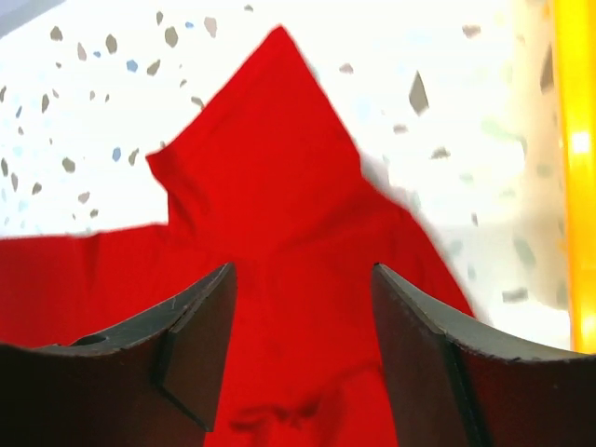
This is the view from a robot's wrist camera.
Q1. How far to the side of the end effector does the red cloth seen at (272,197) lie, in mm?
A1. 24 mm left

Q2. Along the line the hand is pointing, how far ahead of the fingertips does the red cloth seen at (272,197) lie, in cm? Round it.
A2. 12 cm

